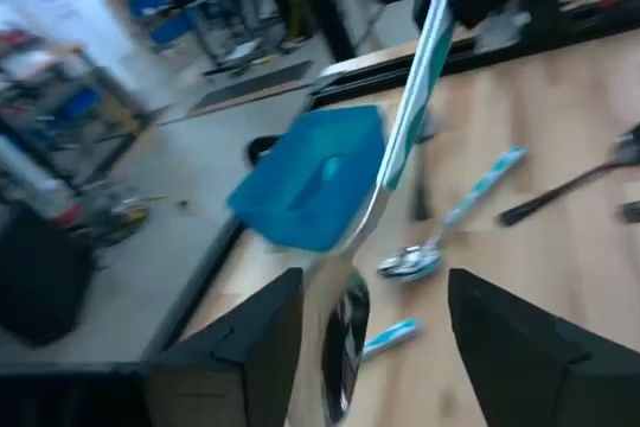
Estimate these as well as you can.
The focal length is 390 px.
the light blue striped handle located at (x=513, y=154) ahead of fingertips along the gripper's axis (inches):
11.2
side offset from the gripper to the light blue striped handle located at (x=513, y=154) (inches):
right: 6.3
